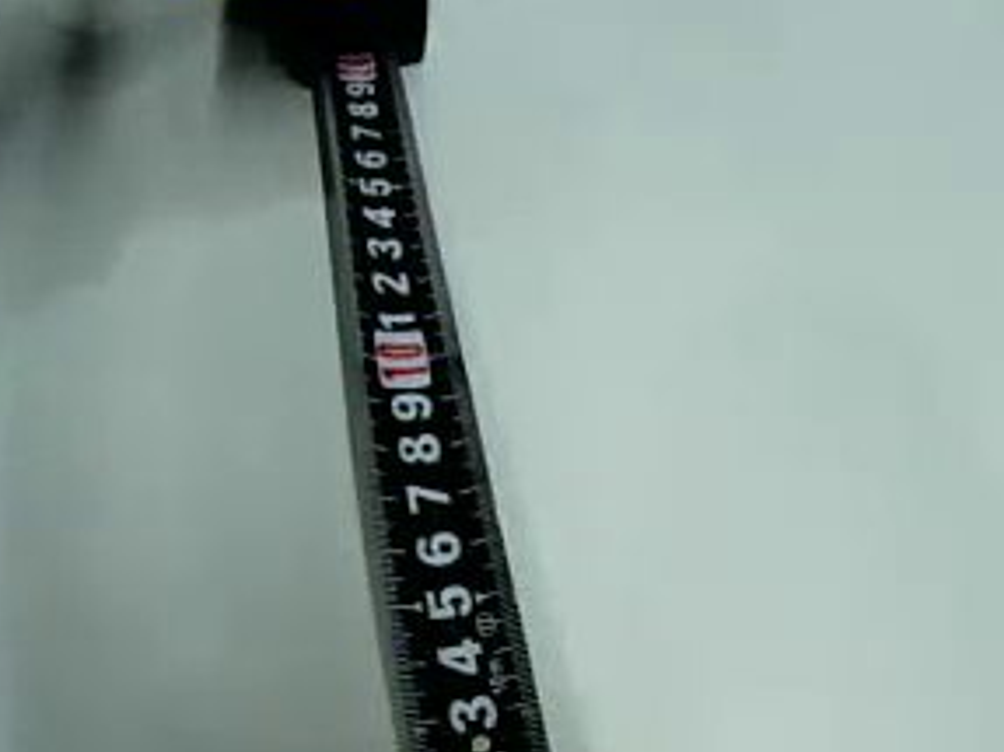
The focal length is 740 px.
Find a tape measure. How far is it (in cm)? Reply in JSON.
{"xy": [470, 711], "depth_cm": 11.4}
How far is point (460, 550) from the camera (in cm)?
12.7
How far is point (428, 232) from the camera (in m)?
0.15
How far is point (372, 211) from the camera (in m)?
0.15
